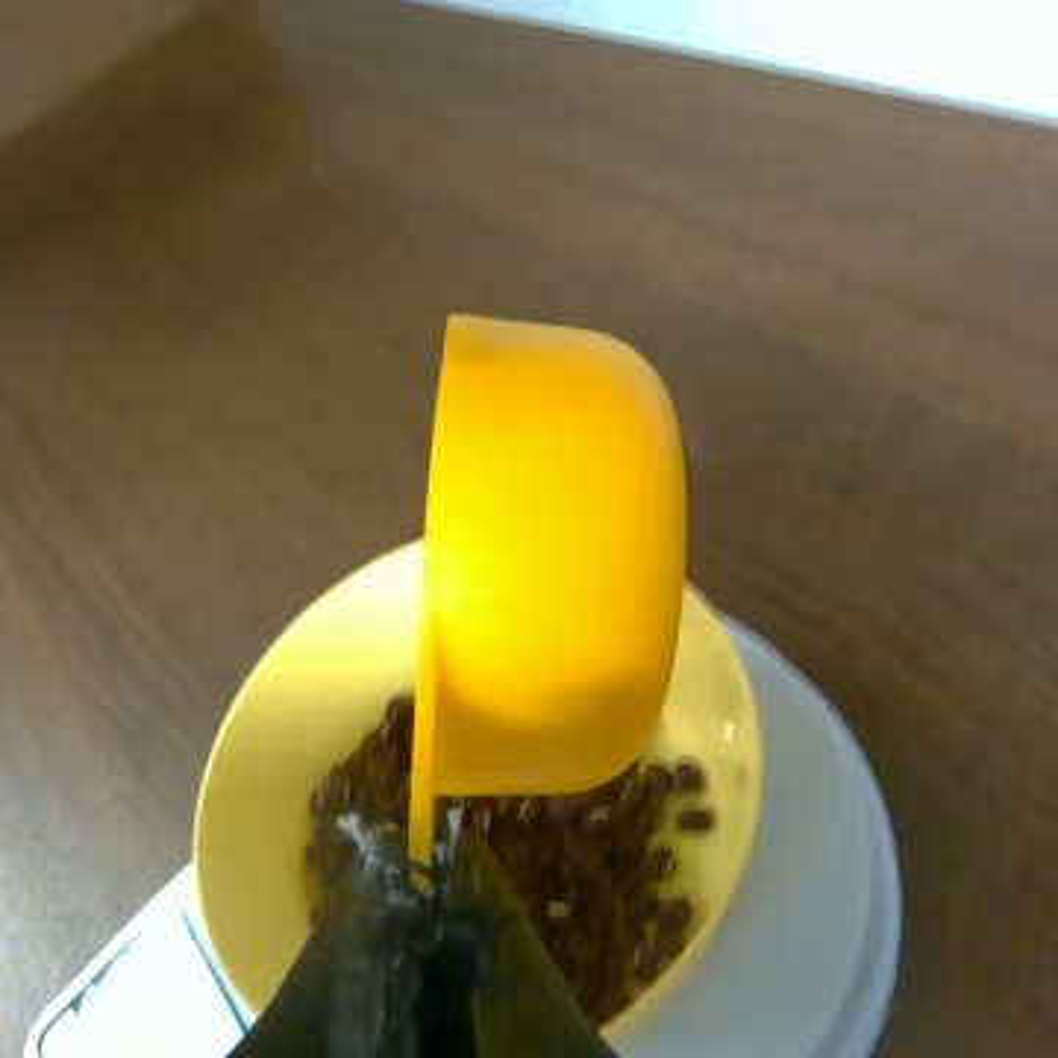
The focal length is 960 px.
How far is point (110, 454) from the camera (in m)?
0.456
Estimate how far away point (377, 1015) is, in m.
0.061
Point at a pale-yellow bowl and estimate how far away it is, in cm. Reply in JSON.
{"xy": [339, 662], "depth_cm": 23.6}
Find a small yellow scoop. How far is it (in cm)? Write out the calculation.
Pixel: (553, 480)
Opposite edges: (425, 587), (680, 602)
Size in the image = sqrt((680 - 425)^2 + (602 - 587)^2) = 255 px
Real size: about 2.8 cm
Distance from the camera = focal length * real size / size in the image = 960 * 2.8 / 255 = 10.5 cm
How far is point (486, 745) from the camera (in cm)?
10.3
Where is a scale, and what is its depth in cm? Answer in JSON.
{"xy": [783, 997], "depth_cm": 18.8}
